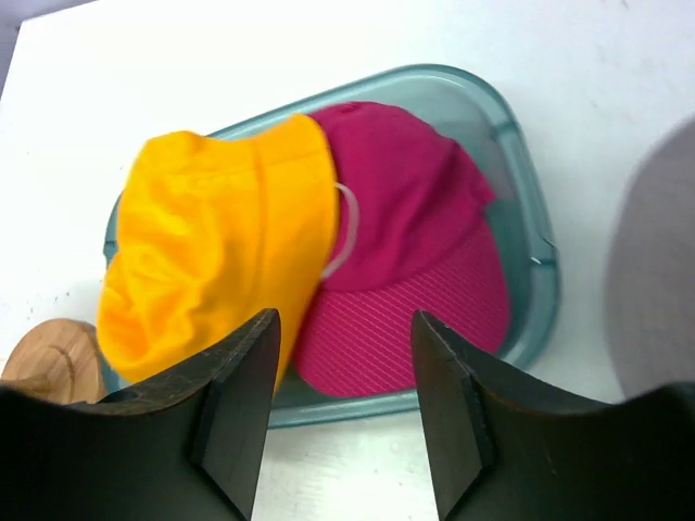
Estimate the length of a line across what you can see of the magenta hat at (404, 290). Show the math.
Physical size ≈ 18.6 cm
Endpoints: (398, 390), (417, 118)
Size in pixels = √((417 − 398)² + (390 − 118)²) = 273 px
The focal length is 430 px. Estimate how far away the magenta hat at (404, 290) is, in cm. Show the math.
Depth = focal length × physical size ÷ size in pixels = 430 × 18.6 ÷ 273 = 29.3 cm
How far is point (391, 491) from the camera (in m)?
0.335
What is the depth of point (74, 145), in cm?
57.5
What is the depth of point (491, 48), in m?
0.399
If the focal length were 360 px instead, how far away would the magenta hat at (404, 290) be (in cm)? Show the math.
Depth = focal length × physical size ÷ size in pixels = 360 × 18.6 ÷ 273 = 24.5 cm
